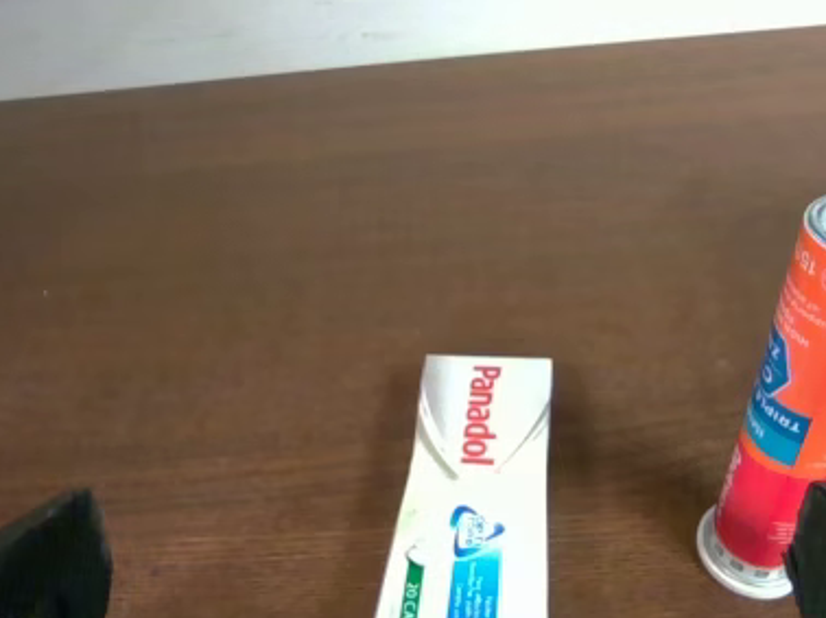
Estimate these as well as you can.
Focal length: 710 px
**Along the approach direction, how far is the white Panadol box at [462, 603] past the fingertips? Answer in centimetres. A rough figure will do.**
7 cm

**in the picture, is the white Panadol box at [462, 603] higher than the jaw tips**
nope

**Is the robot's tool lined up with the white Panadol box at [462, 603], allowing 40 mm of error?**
nope

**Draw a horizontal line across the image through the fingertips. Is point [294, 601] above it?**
nope

